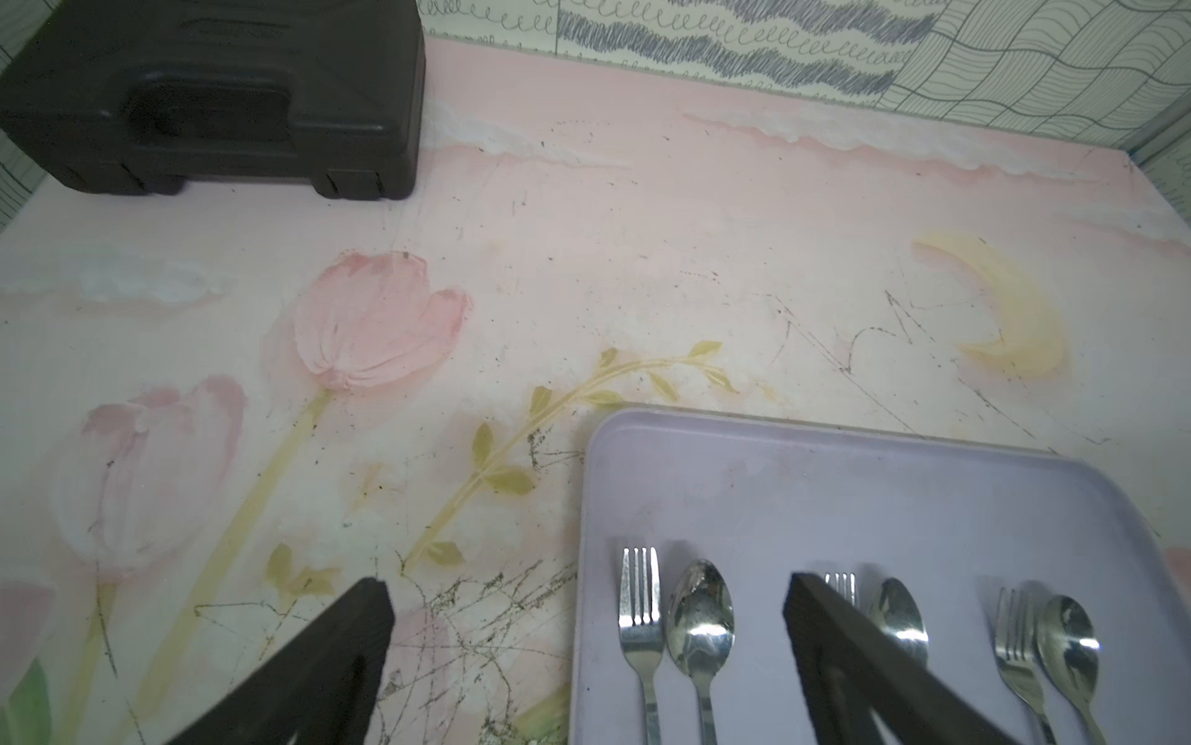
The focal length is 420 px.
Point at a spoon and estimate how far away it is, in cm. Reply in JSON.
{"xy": [701, 622], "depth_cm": 21.2}
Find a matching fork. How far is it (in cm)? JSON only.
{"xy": [642, 642], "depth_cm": 21.8}
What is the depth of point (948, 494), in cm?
28.5
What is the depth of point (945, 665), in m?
0.24
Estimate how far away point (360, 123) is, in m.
0.28
